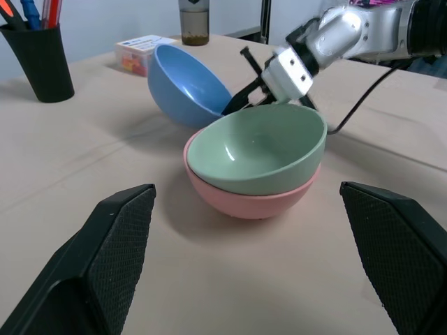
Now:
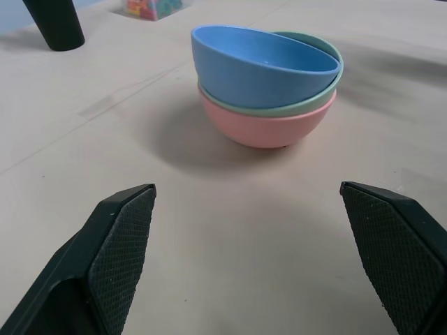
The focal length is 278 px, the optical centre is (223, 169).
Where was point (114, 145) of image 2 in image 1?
[90, 208]
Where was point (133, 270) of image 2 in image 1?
on the gripper
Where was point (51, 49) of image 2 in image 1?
[39, 101]
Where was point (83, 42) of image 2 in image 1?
[72, 95]
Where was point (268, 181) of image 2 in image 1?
[253, 256]
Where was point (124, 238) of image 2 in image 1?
on the gripper
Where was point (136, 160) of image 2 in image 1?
hidden
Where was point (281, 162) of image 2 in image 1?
[268, 234]
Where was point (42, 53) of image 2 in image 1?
[32, 103]
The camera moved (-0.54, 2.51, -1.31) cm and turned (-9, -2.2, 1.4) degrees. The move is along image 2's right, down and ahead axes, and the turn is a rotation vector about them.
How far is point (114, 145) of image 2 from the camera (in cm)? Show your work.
Match in image 1: (90, 208)
Lens distortion: small
Without the rotation = (90, 208) rotated by (9, 2.2, -1.4) degrees = (105, 167)
Parallax in y = 167 - 145 = 22 px
Pixels from centre = 167 - 169 = -2 px
Depth = (focal length × move down - pixels from centre × move ahead) / parallax = (278 × 2.51 - (-2) × (-1.31)) / 22 = (697.78 - 2.62) / 22 = 695.16 / 22 = 31.6 cm
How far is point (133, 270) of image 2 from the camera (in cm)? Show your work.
Match in image 1: it moves with the camera, so can't triangulate
Estimated depth ≈ 7.8 cm
